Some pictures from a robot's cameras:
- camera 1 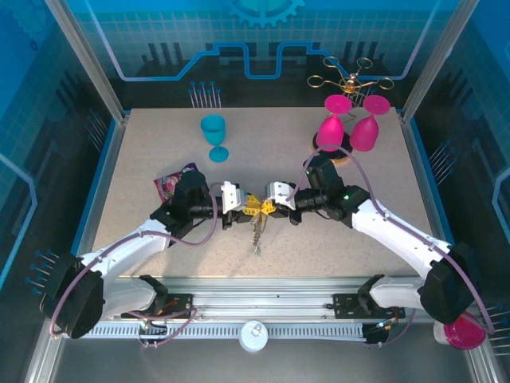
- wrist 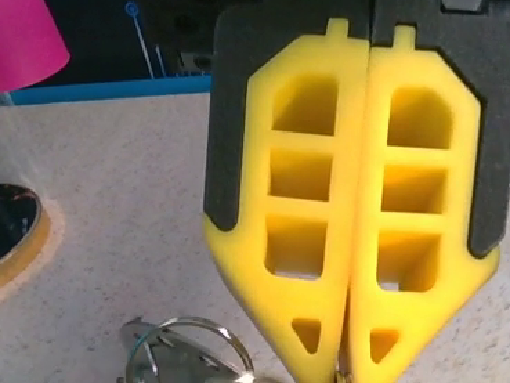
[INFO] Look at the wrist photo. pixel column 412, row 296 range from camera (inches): 3
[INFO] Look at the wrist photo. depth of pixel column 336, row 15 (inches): 4
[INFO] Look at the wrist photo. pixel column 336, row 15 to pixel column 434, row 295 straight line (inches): 2
